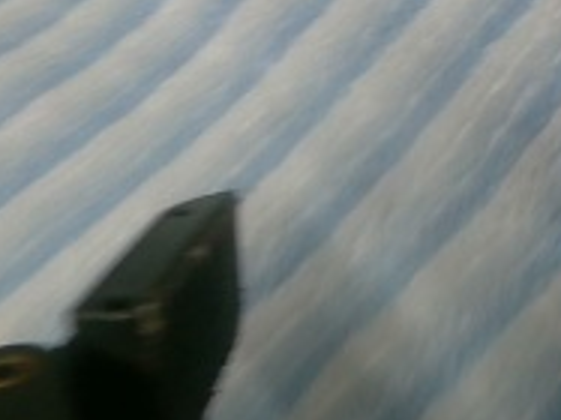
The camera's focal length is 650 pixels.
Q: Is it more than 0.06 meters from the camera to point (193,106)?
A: Yes
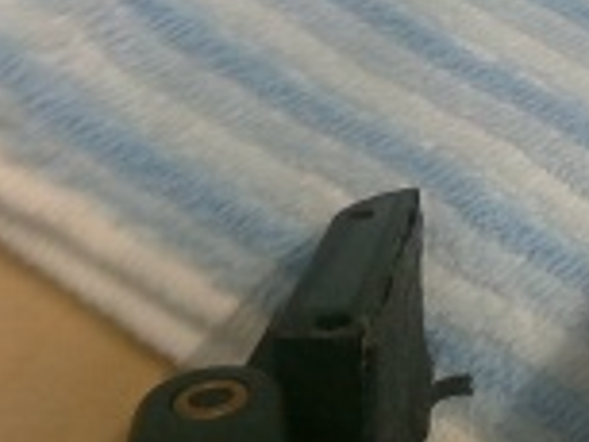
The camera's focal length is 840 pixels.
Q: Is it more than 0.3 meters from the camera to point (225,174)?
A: No
